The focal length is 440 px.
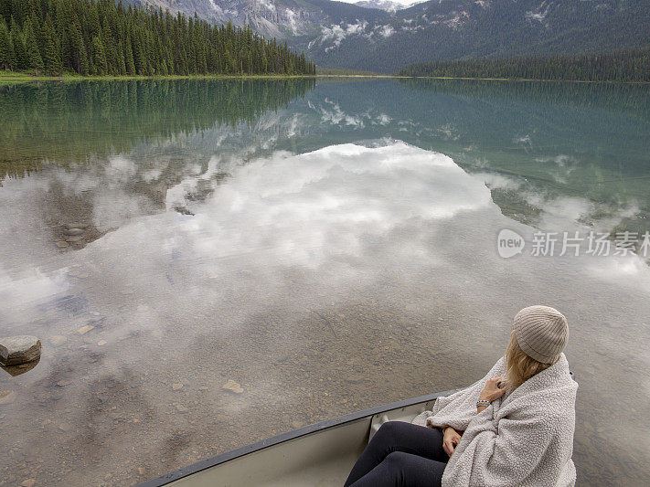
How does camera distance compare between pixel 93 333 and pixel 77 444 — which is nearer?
pixel 77 444

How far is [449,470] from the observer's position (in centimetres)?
282

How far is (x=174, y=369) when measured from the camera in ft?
18.2

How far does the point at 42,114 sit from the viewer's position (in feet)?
93.1

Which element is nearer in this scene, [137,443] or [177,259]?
[137,443]

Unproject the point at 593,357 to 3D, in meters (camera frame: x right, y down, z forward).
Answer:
(3.79, 1.61, 6.14)

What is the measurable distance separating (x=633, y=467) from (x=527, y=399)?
113 inches

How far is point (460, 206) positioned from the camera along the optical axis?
13155mm

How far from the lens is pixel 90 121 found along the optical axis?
26155 millimetres

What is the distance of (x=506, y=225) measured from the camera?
11.5 m

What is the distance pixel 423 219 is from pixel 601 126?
3190 cm

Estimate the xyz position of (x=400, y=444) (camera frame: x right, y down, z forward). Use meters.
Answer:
(0.54, 1.43, 3.13)

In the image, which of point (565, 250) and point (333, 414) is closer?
point (333, 414)

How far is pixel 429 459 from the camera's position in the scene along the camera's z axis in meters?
3.06

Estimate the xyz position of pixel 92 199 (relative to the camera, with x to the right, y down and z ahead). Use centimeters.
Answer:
(-615, -116, 1183)

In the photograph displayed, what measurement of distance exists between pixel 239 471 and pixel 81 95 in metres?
50.0

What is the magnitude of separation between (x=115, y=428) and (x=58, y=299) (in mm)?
3286

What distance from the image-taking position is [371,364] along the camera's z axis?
576cm

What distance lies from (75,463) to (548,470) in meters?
4.02

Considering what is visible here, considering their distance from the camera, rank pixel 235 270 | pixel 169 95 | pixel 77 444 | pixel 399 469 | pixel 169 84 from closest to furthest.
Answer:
pixel 399 469
pixel 77 444
pixel 235 270
pixel 169 95
pixel 169 84

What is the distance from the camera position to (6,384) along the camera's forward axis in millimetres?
5121

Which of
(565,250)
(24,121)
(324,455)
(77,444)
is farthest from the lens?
(24,121)

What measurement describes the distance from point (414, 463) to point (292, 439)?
967mm
